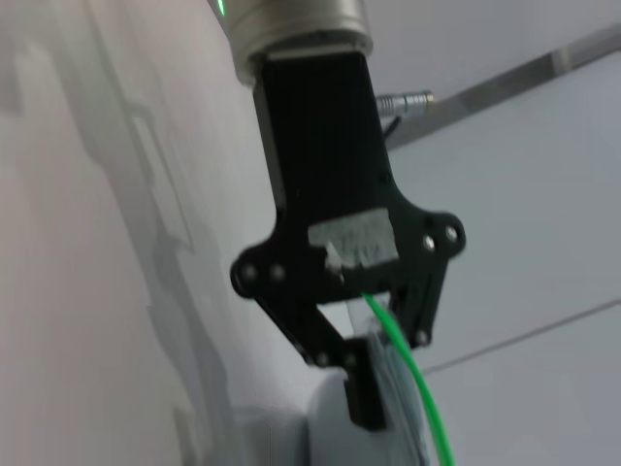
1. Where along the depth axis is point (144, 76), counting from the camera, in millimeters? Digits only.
305
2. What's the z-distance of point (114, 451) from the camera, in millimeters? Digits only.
154
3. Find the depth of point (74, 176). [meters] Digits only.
0.186
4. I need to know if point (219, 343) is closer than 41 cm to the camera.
Yes.
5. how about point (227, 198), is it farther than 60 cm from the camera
No.
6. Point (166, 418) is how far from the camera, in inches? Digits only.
7.3
